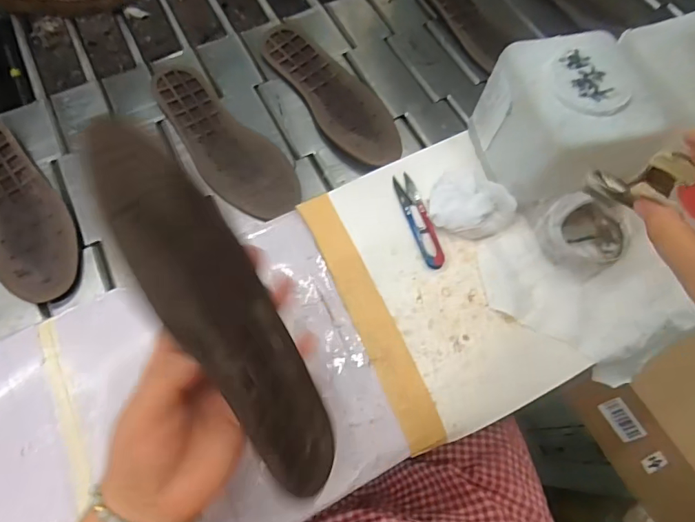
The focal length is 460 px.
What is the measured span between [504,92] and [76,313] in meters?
0.432

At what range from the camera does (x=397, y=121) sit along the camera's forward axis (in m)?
0.559

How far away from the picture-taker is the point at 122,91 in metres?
0.557

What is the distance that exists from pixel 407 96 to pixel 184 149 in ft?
0.930

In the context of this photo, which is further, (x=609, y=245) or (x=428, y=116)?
(x=428, y=116)

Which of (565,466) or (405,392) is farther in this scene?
(565,466)

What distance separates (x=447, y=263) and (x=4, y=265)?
439 mm

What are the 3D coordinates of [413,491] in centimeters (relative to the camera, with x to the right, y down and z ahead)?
(7.3, 25.5, 51.8)

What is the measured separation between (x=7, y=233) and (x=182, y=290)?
1.184 ft

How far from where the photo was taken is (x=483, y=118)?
0.458 metres

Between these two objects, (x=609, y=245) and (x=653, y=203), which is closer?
(x=653, y=203)

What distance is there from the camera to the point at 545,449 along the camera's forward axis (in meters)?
0.860

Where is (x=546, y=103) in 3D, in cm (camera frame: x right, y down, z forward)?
(15.9, -12.6, 36.9)

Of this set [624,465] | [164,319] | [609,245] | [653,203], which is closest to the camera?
[164,319]

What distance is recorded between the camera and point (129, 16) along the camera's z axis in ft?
2.753

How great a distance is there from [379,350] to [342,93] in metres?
0.334

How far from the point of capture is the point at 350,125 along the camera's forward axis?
1.797ft

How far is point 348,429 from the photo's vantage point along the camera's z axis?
379 mm

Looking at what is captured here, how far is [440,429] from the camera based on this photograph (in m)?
0.384

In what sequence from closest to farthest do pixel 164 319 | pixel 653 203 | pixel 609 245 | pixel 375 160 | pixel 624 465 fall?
1. pixel 164 319
2. pixel 653 203
3. pixel 609 245
4. pixel 375 160
5. pixel 624 465

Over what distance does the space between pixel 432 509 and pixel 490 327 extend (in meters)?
0.222

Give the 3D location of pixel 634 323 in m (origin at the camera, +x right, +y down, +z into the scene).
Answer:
(0.254, 0.054, 0.415)

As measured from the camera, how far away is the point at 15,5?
606 mm
